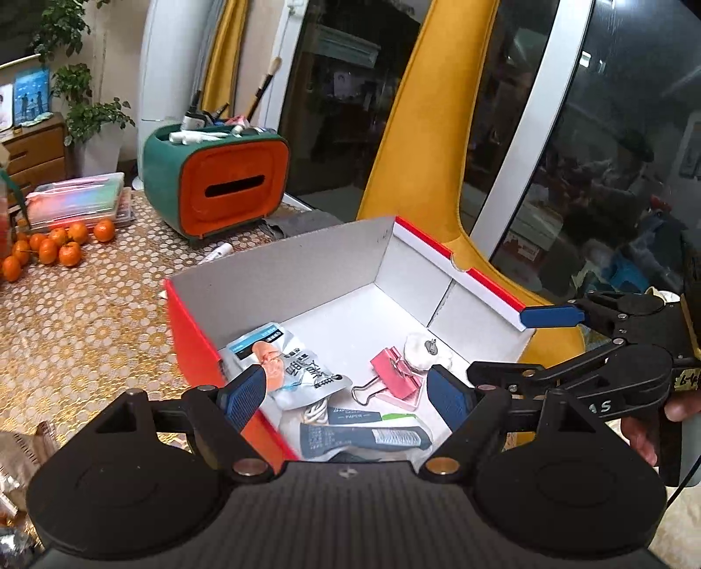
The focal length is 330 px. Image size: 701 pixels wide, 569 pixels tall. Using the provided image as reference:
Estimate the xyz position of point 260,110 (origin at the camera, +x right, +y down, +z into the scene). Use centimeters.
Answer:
(-41.7, -86.7, 136.9)

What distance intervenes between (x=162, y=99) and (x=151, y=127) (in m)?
0.150

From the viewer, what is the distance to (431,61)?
412 millimetres

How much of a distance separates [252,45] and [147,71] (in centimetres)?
51.4

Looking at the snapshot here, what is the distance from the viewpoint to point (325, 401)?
0.876 feet

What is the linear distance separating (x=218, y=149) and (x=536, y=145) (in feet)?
2.800

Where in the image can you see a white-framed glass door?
[614,145]

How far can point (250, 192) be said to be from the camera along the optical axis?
1.472 feet

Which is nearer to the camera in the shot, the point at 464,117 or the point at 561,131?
the point at 464,117

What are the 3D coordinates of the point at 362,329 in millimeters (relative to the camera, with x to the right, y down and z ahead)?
(18, 44, 387)

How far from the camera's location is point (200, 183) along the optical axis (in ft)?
1.210

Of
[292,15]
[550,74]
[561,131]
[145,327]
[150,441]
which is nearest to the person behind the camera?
[150,441]

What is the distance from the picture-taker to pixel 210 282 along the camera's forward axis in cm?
25.1

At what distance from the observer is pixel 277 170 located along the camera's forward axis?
465mm

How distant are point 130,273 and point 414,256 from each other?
1.190ft

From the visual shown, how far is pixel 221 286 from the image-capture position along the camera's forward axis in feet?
0.865

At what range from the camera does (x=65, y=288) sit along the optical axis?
302 millimetres

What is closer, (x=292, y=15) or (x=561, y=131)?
(x=561, y=131)
